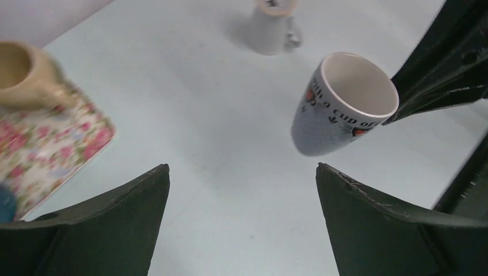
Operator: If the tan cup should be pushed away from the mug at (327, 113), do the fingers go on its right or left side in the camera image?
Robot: Right
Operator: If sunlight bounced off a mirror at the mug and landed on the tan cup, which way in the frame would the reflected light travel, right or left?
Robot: Left
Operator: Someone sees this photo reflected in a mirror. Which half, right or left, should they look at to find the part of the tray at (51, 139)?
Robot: Right
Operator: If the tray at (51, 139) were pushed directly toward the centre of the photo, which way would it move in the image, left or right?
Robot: Right
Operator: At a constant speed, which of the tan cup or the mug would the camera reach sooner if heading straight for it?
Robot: The mug
